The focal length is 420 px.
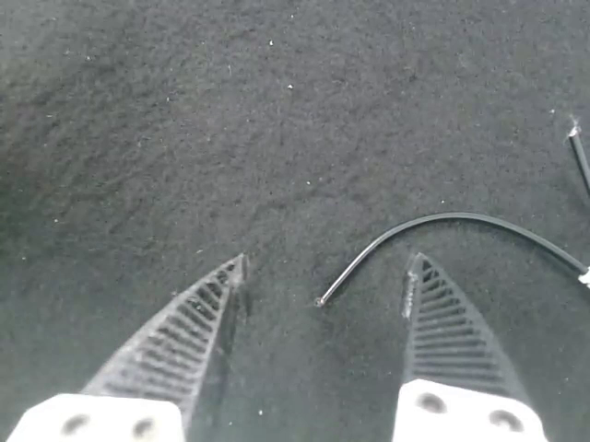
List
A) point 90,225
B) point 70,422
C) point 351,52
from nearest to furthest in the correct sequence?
point 70,422 → point 90,225 → point 351,52

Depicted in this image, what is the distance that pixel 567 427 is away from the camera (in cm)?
16.2

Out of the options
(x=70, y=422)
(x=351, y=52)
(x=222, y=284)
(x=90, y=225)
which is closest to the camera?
(x=70, y=422)

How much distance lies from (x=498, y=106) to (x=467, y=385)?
14.9 cm

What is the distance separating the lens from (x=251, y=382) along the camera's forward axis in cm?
16.1

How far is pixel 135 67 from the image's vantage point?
187 mm

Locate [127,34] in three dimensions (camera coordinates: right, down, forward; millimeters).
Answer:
(-73, -82, 191)

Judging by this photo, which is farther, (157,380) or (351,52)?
(351,52)

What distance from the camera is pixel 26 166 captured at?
17.5cm

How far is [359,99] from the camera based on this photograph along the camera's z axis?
0.621ft

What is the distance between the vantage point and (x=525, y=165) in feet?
0.612

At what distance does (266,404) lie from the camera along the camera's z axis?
0.160 metres

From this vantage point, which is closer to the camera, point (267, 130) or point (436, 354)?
point (436, 354)

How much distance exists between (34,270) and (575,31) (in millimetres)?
268

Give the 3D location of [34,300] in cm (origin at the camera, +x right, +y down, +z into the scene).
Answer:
(-10.0, 3.4, 16.4)

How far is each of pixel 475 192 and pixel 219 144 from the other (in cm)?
11.3

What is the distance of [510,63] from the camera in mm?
197

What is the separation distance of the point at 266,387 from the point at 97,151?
4.70 inches

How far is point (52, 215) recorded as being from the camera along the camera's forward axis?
0.172 m

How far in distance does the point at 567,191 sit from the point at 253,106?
14.4 centimetres

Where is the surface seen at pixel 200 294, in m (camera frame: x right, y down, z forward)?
(-0.023, 0.021, 0.110)

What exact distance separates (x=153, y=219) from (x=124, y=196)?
0.62 inches

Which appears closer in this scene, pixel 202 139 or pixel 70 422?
pixel 70 422
